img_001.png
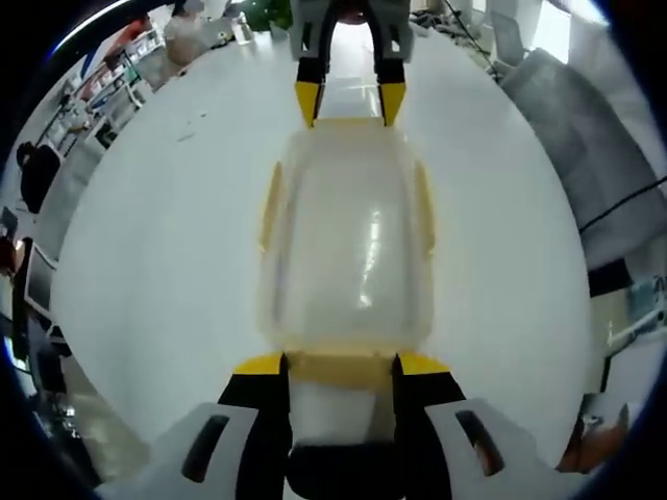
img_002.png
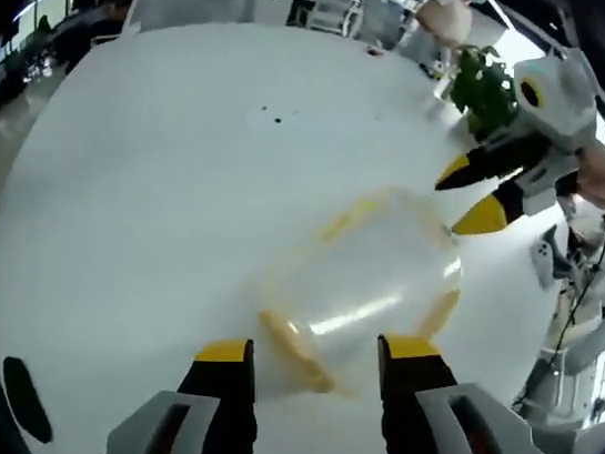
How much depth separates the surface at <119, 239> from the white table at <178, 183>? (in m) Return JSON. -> {"answer_m": 0.05}
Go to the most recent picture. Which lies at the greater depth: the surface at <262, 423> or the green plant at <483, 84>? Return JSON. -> {"answer": "green plant at <483, 84>"}
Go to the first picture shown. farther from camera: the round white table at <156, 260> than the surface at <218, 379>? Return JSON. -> {"answer": true}
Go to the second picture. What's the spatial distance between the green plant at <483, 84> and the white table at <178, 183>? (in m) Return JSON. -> {"answer_m": 0.65}
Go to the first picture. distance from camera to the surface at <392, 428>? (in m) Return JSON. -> {"answer_m": 0.12}
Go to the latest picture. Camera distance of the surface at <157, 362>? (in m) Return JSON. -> {"answer_m": 0.14}
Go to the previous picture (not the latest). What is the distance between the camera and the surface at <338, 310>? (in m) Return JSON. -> {"answer_m": 0.15}
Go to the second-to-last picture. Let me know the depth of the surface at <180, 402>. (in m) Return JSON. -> {"answer_m": 0.13}
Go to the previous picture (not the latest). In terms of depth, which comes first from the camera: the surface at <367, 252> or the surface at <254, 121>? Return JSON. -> {"answer": "surface at <367, 252>"}
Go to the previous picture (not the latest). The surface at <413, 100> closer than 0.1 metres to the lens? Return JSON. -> {"answer": false}
